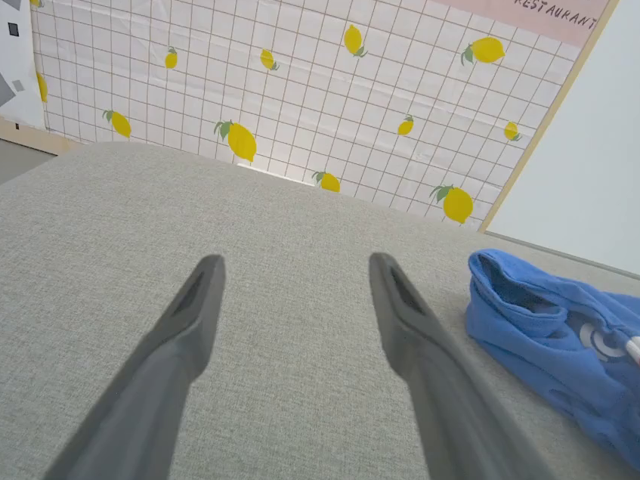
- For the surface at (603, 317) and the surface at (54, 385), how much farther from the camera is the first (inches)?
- Approximately 2.6 inches
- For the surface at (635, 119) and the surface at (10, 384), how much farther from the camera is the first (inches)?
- Approximately 31.0 inches
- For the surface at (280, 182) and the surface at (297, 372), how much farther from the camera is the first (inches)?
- Approximately 9.0 inches
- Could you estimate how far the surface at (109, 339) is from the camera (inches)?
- Approximately 8.4 inches
